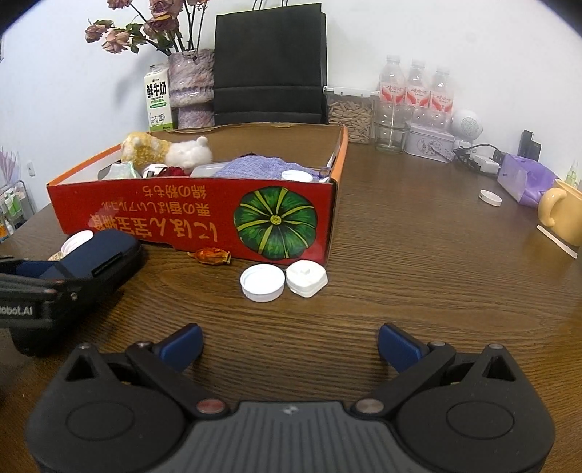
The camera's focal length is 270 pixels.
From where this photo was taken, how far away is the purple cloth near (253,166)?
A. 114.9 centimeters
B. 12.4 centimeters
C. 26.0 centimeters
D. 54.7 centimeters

C.

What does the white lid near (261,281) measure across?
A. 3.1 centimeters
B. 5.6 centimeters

A.

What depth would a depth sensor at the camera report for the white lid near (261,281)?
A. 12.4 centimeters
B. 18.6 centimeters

B.

